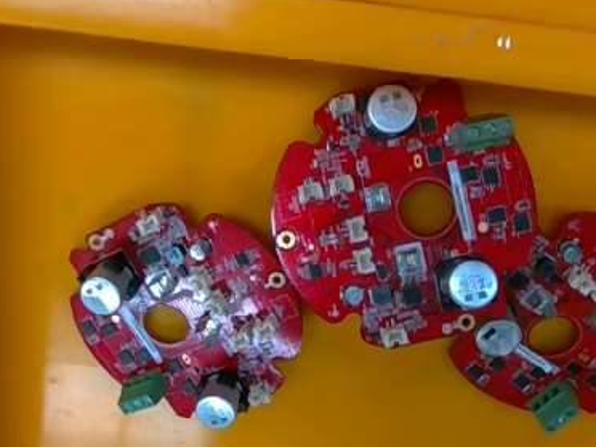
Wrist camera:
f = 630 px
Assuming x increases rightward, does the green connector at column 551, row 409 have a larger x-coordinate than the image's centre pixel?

yes

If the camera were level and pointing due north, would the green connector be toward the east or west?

east

